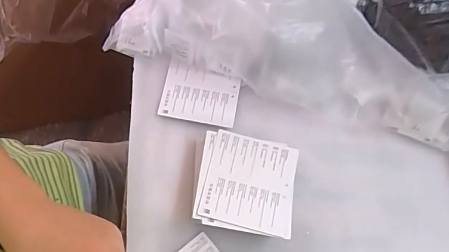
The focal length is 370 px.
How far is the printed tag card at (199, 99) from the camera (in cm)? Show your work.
Edges: (162, 87), (237, 106)
Real size: about 9.2 cm
Size in pixels = sqrt((237 - 162)^2 + (106 - 87)^2) = 77 px
Distance = focal length * real size / size in pixels = 370 * 9.2 / 77 = 44.2 cm
